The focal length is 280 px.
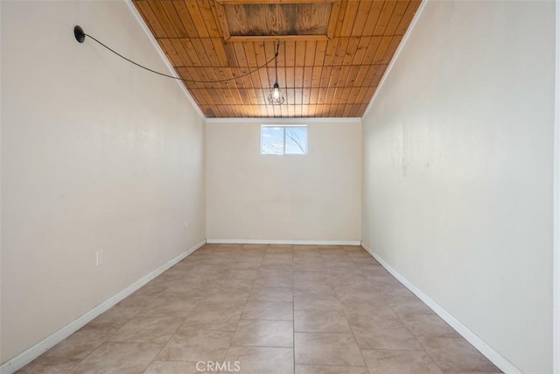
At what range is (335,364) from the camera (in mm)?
1709

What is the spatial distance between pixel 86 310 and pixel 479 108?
3.29 meters

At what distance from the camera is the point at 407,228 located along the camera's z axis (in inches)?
122

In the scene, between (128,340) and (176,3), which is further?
(176,3)

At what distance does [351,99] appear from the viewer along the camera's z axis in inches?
183

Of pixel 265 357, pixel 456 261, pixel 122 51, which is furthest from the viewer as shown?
pixel 122 51

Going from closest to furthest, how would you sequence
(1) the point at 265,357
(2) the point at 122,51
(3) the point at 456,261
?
(1) the point at 265,357 → (3) the point at 456,261 → (2) the point at 122,51

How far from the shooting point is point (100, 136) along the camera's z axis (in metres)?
2.39

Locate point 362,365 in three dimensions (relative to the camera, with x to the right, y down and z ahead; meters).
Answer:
(0.51, 1.10, 1.71)

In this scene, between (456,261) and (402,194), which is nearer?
(456,261)

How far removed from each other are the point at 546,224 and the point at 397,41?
2.68m

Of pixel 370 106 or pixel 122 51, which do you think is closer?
pixel 122 51

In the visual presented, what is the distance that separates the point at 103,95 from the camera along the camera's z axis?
2428 mm

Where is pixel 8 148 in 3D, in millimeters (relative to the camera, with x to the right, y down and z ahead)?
(-1548, -219, 1582)

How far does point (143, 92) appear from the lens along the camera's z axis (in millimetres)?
3100

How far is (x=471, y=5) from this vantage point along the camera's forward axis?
199 cm

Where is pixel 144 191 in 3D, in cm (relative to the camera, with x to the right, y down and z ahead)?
(-153, 5, 314)

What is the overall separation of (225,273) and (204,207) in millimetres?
2113

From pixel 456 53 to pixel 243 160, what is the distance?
395 centimetres

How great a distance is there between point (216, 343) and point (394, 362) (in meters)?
1.18

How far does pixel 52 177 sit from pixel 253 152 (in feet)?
12.4

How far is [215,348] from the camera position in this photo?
6.17ft

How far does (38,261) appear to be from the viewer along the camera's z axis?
70.2 inches
